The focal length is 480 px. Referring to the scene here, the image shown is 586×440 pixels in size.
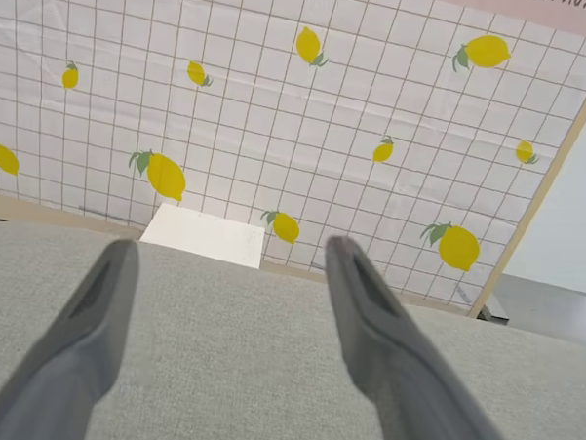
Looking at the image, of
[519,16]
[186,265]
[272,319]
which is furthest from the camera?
[519,16]

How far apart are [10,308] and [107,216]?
0.677 m

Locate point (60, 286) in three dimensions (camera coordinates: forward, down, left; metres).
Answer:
(0.352, 0.053, 0.183)

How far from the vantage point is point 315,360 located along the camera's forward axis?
0.354 metres

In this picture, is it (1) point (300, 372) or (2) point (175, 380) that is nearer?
(2) point (175, 380)

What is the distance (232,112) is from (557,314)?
961 mm

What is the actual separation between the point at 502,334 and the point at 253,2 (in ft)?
1.999

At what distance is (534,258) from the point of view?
47.84 inches

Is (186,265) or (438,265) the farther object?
(438,265)

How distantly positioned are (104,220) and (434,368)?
984 mm

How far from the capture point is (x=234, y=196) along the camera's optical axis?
3.093 ft

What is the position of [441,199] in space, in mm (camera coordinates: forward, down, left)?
(946, -39, -272)

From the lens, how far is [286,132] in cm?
88.2

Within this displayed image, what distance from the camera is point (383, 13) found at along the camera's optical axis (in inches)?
31.21

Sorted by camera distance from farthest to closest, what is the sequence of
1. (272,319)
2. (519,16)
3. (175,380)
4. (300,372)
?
(519,16) > (272,319) > (300,372) > (175,380)

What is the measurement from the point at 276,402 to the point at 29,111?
811 mm

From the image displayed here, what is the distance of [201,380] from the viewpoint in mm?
304

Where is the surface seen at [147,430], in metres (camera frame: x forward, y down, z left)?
(0.262, 0.121, 0.083)

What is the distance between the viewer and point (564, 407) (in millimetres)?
388

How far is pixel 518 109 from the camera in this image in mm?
870

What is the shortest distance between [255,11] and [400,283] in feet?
1.991

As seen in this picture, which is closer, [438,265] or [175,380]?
[175,380]

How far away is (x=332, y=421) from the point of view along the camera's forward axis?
12.04 inches
